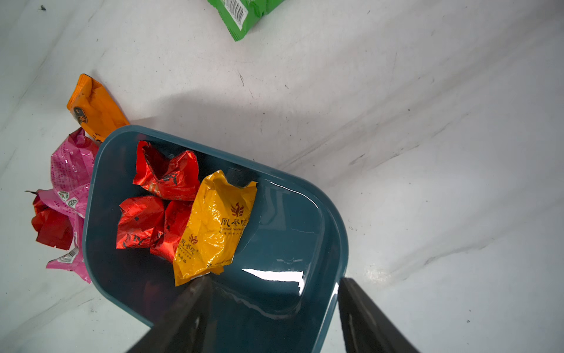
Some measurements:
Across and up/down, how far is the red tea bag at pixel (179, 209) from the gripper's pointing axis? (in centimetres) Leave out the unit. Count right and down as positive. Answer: [-10.9, 4.0]
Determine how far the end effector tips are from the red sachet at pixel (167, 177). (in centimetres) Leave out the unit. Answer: 15.1
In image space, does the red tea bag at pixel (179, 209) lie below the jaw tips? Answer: No.
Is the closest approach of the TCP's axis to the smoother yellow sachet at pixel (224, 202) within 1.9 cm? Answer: No.
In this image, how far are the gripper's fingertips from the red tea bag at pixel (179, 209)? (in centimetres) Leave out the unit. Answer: 16.5
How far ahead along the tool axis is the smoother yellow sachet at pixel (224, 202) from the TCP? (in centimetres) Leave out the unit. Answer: 8.2
